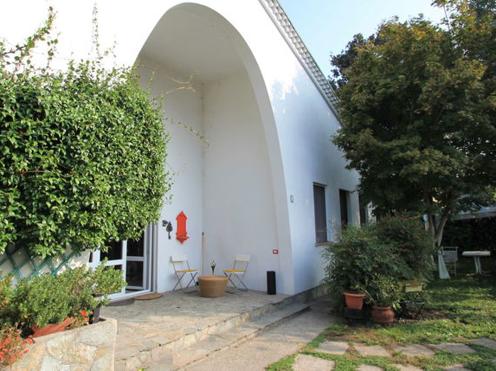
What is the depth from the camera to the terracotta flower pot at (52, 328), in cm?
270.5
